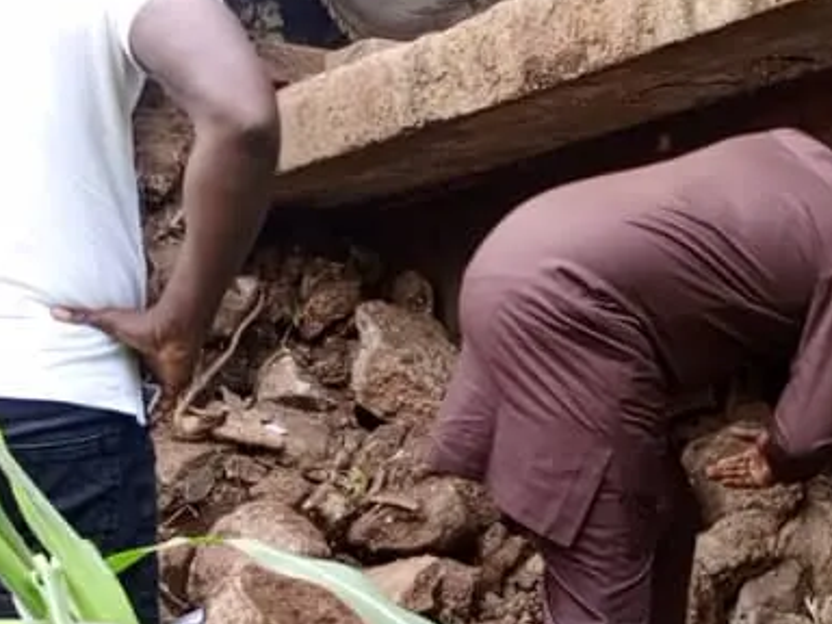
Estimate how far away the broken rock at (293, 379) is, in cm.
409.8
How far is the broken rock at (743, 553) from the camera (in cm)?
343.9
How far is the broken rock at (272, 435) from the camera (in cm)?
398.4
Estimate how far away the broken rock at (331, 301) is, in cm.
422.7
